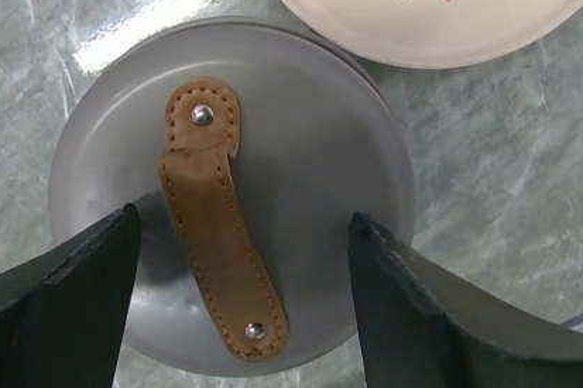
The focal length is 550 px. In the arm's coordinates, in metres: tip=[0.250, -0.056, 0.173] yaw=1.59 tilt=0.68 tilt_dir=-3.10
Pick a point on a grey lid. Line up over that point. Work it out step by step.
Grey lid: at (321, 153)
Going straight down, the gripper lands at: (243, 222)
Gap right in the picture ≈ 0.020 m
Gap up in the picture ≈ 0.019 m
Picture right, in the arm's axes = (cos(yaw), sin(yaw)) = (cos(1.59), sin(1.59)) = (-0.019, 1.000)
Picture up, in the arm's axes = (-sin(yaw), cos(yaw)) = (-1.000, -0.019)
Move = gap right × picture right + gap up × picture up = 0.020 × (-0.019, 1.000) + 0.019 × (-1.000, -0.019) = (-0.019, 0.020) m
Goal = tip + move = (0.250, -0.056) + (-0.019, 0.020) = (0.231, -0.036) m
Length of the move = √((-0.019)² + 0.020²) = 0.028 m
Lined up to begin with (within 0.02 m)? 0.028 ≥ 0.02, so no
